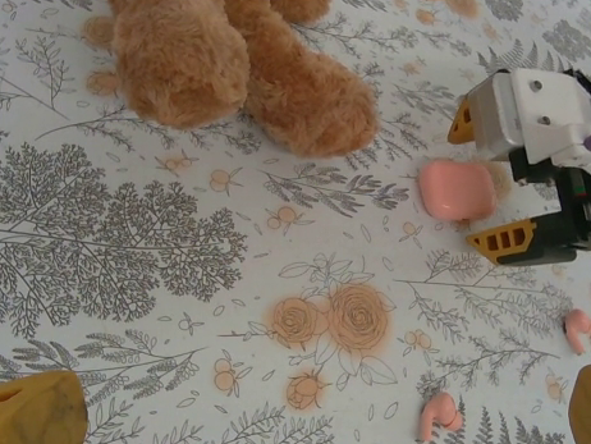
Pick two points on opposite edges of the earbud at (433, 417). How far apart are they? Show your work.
Physical size ≈ 2.4 cm
Edges: (420, 423), (457, 408)
Size in pixels = √((457 − 420)² + (423 − 408)²) = 40 px
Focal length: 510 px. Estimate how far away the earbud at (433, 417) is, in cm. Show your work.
Distance from the camera = focal length × physical size ÷ size in pixels = 510 × 2.4 ÷ 40 = 30.6 cm
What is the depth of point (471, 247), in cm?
37.0
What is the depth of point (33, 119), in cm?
28.7
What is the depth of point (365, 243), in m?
0.337
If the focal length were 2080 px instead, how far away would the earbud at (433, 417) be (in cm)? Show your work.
Distance from the camera = focal length × physical size ÷ size in pixels = 2080 × 2.4 ÷ 40 = 124.8 cm
